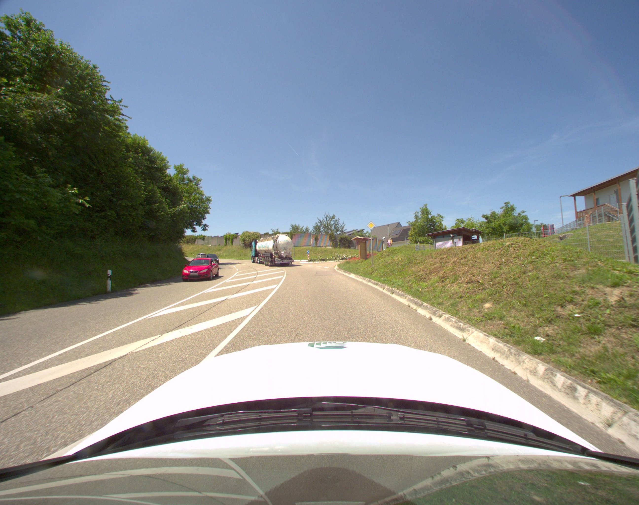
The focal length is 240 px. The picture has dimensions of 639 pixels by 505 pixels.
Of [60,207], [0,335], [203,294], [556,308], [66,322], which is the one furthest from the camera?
[60,207]

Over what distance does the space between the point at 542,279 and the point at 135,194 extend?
896 inches

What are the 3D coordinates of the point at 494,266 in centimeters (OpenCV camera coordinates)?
(439, 40, 614)

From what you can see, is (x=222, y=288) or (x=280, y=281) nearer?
(x=222, y=288)

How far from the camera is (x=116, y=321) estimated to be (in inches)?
224

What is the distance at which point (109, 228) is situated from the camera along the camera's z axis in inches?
655

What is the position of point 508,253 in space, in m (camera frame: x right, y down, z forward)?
(4.98, 0.05, 6.43)

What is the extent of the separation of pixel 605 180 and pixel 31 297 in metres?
50.3

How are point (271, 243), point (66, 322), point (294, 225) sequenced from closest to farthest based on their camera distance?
point (66, 322)
point (271, 243)
point (294, 225)

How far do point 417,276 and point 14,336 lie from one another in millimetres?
10654

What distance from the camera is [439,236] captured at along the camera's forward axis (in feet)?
68.6

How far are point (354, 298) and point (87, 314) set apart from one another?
7653 mm

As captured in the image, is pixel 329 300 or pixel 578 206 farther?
pixel 578 206

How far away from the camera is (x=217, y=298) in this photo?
335 inches

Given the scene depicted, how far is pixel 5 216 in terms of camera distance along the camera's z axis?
10.1 m

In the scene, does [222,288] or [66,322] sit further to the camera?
[222,288]

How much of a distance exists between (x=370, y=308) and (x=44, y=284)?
1263 centimetres

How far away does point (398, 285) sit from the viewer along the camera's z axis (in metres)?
8.80

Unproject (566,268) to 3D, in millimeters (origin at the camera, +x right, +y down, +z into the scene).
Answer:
(4385, 315, 4327)

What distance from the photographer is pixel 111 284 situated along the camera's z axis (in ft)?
36.7

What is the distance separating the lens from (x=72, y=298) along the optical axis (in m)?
9.29

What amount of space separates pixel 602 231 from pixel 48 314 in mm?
28429

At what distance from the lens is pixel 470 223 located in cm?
2450
